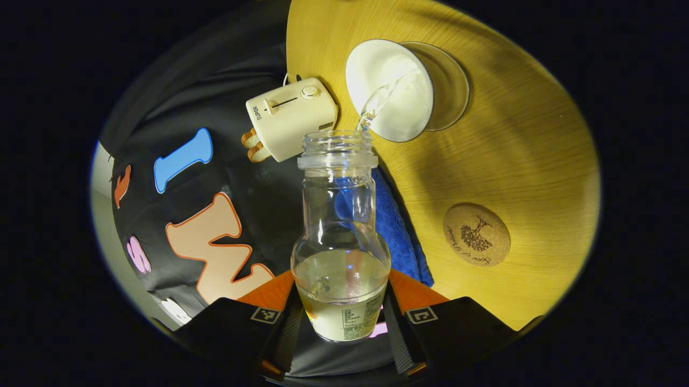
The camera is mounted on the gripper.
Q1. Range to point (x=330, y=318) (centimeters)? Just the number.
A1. 8.1

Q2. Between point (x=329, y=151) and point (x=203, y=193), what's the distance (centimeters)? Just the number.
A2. 52.6

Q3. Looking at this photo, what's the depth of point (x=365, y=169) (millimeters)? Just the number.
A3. 82

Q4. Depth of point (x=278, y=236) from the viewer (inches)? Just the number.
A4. 17.8

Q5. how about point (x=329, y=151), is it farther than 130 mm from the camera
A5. no

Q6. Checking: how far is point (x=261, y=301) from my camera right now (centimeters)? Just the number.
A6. 7.3

